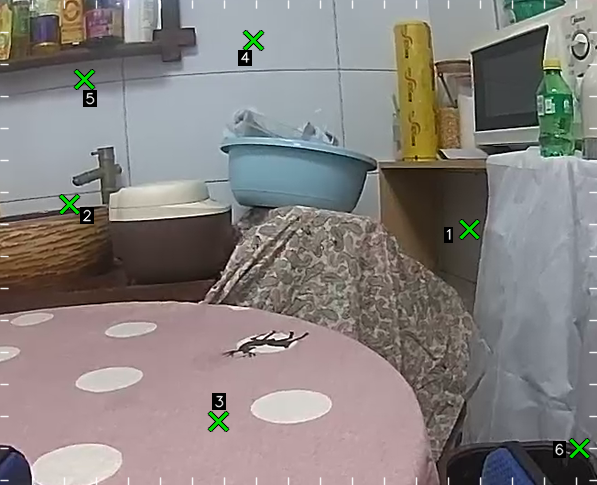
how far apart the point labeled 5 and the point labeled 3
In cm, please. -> 124
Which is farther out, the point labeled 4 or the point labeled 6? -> point labeled 4
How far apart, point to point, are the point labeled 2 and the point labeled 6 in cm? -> 133
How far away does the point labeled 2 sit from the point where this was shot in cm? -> 144
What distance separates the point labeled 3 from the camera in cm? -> 45
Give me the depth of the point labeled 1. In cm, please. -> 146
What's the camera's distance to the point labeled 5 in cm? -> 141
